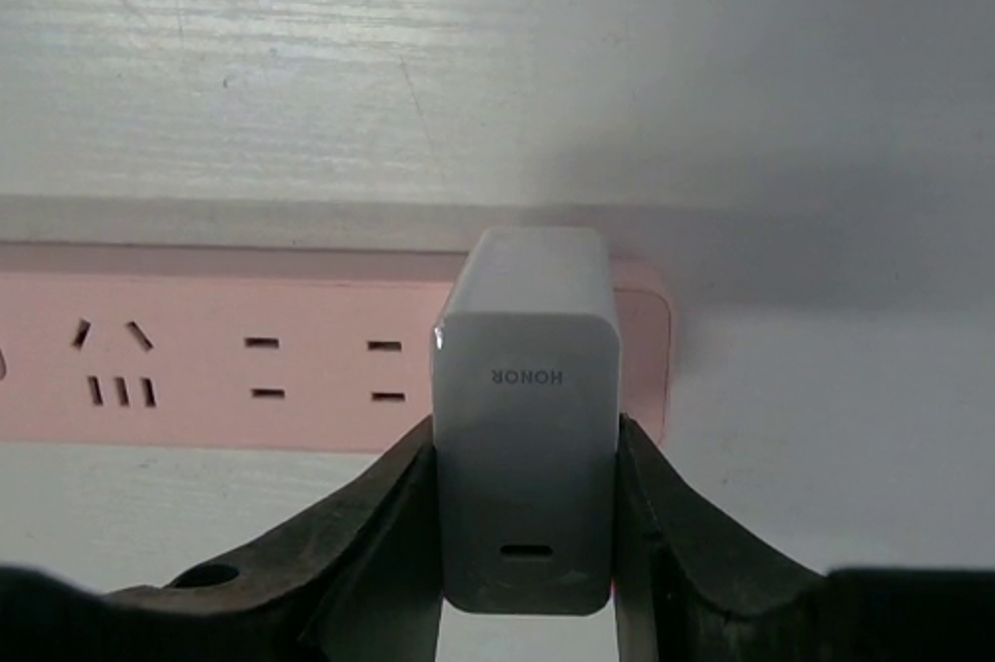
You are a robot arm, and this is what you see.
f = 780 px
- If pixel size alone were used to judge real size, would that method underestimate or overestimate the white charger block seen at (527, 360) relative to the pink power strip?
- Overestimate.
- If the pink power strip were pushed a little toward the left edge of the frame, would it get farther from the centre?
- Yes.
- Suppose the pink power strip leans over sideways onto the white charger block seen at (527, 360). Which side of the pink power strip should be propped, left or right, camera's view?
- Right.
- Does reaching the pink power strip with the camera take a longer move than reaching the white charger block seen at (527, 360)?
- Yes.
